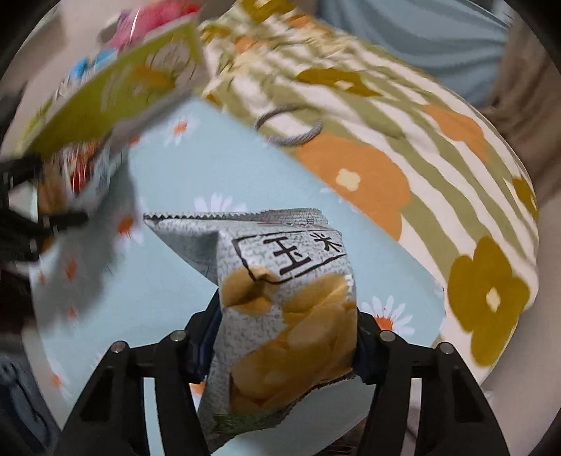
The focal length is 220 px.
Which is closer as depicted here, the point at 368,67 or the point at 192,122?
the point at 192,122

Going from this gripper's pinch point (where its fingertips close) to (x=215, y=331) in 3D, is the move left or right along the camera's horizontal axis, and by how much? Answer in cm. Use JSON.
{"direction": "left", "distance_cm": 2.9}

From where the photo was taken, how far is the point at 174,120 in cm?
21.8

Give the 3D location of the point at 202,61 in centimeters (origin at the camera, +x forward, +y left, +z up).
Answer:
(20.7, 10.9, 24.6)

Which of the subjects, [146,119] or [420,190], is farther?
[420,190]

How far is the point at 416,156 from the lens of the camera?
408mm

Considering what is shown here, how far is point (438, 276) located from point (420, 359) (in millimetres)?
335

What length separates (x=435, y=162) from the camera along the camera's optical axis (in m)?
0.400

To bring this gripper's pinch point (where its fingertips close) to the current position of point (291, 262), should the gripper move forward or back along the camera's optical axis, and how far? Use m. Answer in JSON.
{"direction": "back", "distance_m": 0.050}

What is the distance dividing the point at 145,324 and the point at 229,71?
0.774m

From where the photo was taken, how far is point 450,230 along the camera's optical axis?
33.5 cm

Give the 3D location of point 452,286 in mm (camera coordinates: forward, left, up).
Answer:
(296, -317, -87)

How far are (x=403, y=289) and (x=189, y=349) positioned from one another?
0.477 feet

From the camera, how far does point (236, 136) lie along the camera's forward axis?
0.654 ft

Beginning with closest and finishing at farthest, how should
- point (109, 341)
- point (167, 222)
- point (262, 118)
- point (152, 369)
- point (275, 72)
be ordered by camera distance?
point (152, 369) → point (167, 222) → point (109, 341) → point (262, 118) → point (275, 72)

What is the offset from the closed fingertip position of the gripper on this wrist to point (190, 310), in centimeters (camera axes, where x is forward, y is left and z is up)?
(1.3, 6.7, -1.6)

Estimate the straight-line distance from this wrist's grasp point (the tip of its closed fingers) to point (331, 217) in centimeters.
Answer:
7.4

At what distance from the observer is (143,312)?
0.141 metres

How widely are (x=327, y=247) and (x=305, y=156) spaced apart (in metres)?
0.351

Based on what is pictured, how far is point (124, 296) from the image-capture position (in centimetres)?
14.6

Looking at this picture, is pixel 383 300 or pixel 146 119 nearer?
pixel 383 300

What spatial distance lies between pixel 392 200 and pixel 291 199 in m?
0.284

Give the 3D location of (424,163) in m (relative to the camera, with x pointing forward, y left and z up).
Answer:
(0.401, -0.336, 0.178)

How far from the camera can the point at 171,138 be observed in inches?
8.07

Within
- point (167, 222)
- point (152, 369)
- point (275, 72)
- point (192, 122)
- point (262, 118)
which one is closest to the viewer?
point (152, 369)

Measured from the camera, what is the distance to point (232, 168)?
0.602 ft

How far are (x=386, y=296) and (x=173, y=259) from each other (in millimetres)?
165
